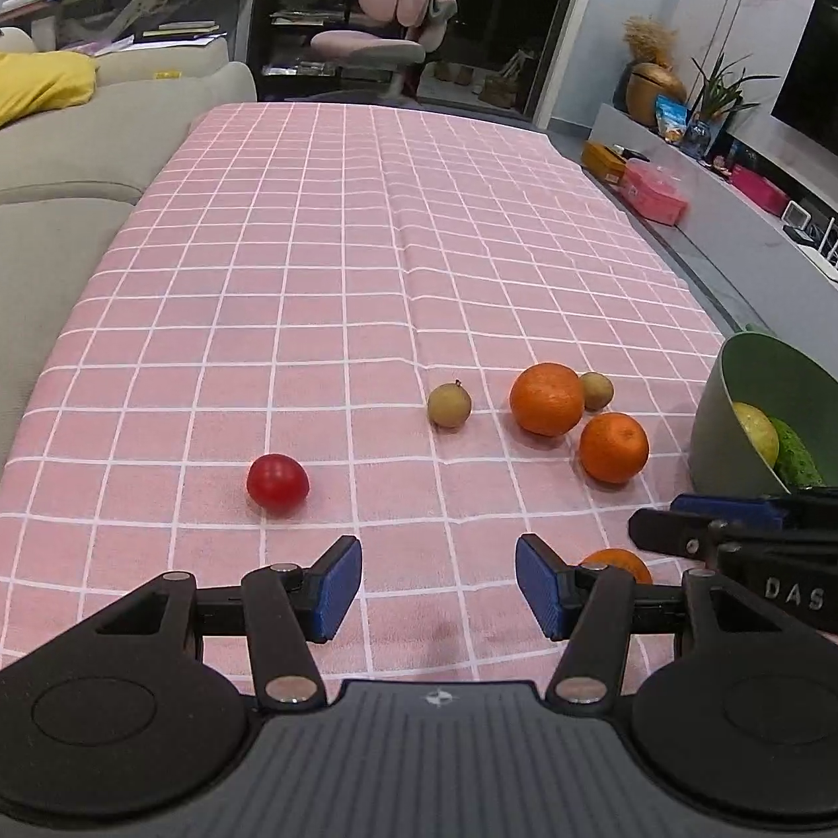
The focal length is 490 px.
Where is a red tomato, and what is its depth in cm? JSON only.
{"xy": [277, 483], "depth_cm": 22.7}
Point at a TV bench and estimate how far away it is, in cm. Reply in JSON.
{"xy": [766, 219], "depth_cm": 139.7}
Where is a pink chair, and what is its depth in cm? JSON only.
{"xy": [382, 47], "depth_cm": 151.0}
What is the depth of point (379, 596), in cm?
22.2
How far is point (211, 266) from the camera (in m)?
0.362
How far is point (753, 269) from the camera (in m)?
1.480
